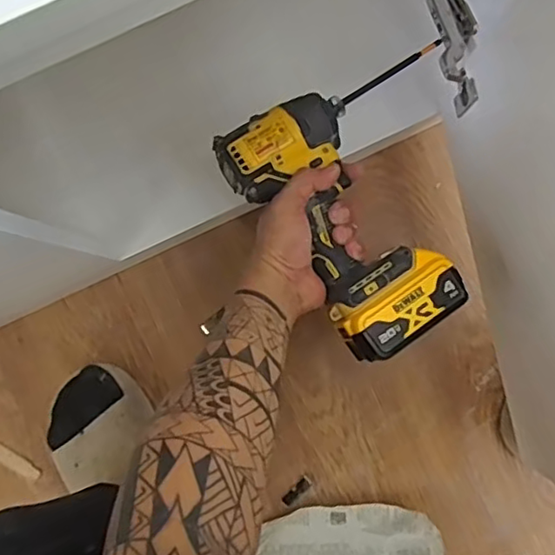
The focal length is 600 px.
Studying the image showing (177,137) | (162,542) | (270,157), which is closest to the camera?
(162,542)

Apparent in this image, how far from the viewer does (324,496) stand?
742 millimetres

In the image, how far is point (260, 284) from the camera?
505 mm

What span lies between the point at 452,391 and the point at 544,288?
9.94 inches

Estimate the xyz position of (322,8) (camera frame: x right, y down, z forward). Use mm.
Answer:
(51, -309, 685)

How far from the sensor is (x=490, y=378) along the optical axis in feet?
2.443

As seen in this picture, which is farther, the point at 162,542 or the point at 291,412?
the point at 291,412

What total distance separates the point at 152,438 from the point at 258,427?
75 mm

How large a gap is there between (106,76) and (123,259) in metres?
0.200

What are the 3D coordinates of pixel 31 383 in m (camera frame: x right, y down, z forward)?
(-0.307, 0.132, 0.758)

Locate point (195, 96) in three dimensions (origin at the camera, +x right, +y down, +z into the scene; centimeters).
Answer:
(-9.3, -20.5, 68.2)

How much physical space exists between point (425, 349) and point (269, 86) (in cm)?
37.0

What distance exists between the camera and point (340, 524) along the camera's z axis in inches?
28.74

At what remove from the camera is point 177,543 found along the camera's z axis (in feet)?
1.050

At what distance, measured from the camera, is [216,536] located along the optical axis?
13.65 inches

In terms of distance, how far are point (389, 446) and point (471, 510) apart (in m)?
0.124

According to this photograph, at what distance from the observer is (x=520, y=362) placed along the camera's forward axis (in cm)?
60.6

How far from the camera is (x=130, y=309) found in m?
0.755

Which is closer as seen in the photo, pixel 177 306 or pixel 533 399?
pixel 533 399

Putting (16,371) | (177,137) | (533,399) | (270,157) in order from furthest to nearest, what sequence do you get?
(16,371) > (177,137) > (533,399) > (270,157)

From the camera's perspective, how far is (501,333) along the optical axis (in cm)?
64.7

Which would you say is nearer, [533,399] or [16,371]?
[533,399]

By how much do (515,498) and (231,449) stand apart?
0.499m
